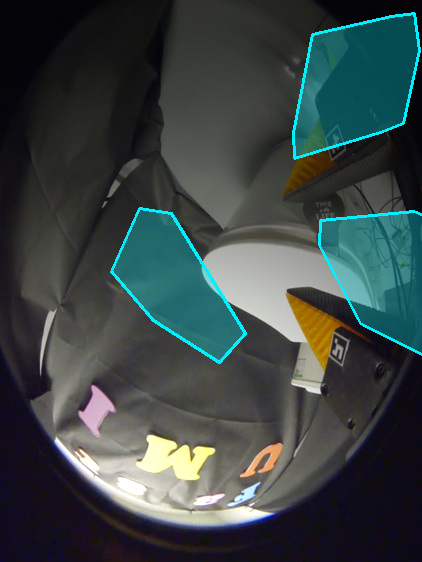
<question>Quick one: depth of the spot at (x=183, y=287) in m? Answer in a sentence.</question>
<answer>From where the picture was taken, the spot at (x=183, y=287) is about 1.008 m away.</answer>
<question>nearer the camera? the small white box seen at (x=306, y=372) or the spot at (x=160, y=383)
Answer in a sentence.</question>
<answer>Weighing the small white box seen at (x=306, y=372) against the spot at (x=160, y=383) for camera distance, the nearer is the small white box seen at (x=306, y=372).</answer>
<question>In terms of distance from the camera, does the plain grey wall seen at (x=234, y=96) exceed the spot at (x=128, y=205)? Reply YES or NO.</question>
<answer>NO</answer>
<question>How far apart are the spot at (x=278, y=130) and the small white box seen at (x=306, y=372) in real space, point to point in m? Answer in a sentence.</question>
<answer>The straight-line distance between the spot at (x=278, y=130) and the small white box seen at (x=306, y=372) is 0.746 m.</answer>
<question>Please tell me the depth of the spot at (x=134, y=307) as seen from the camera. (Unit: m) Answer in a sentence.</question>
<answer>Seen from the camera, the spot at (x=134, y=307) lies at a depth of 0.849 m.</answer>
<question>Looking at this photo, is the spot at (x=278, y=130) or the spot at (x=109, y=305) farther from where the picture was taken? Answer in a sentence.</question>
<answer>Between the spot at (x=278, y=130) and the spot at (x=109, y=305), the more distant from the lens is the spot at (x=109, y=305).</answer>
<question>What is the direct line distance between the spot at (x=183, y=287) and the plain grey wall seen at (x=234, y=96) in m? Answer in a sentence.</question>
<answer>The actual distance between the spot at (x=183, y=287) and the plain grey wall seen at (x=234, y=96) is close to 0.900 m.</answer>
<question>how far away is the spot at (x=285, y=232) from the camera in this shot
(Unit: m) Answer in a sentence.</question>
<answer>The image puts the spot at (x=285, y=232) at a depth of 0.188 m.</answer>
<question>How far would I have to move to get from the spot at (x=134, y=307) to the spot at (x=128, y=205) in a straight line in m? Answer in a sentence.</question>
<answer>The spot at (x=128, y=205) lies at a distance from the spot at (x=134, y=307) of about 0.479 m.</answer>
